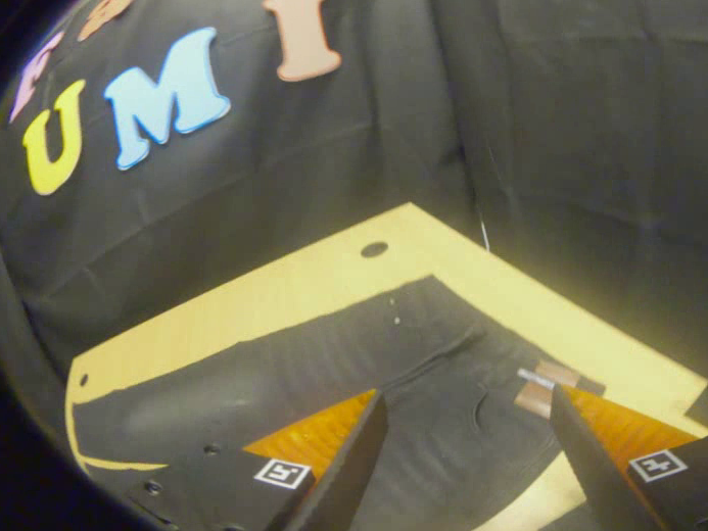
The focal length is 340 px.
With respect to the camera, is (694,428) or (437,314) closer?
(694,428)

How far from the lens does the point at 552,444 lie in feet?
0.649

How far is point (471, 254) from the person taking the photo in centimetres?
50.7

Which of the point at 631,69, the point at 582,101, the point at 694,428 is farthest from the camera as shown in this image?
the point at 582,101

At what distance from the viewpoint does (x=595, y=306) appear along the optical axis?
2.092 feet

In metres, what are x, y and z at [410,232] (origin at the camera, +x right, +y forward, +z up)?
(0.112, 0.648, 0.075)

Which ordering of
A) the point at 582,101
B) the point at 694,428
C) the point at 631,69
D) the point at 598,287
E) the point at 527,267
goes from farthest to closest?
the point at 527,267, the point at 598,287, the point at 582,101, the point at 631,69, the point at 694,428

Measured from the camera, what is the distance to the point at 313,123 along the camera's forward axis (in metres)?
0.743

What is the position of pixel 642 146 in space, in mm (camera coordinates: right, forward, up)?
(473, 362, 236)

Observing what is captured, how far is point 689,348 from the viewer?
0.390 m

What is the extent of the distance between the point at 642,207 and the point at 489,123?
0.464m

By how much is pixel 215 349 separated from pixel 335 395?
0.960 ft

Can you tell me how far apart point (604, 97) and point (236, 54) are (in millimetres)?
830

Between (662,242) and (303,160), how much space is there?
2.678 feet

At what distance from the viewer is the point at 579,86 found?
41.9 cm

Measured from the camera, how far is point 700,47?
0.511ft

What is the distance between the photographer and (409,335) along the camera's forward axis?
0.378 meters

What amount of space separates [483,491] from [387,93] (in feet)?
3.012

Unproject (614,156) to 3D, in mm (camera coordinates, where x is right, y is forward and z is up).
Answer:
(460, 428, 230)

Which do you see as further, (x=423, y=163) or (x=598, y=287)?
(x=423, y=163)

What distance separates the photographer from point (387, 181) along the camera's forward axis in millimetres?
853

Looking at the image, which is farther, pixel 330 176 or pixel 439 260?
pixel 330 176

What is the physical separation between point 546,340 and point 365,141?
0.695 metres
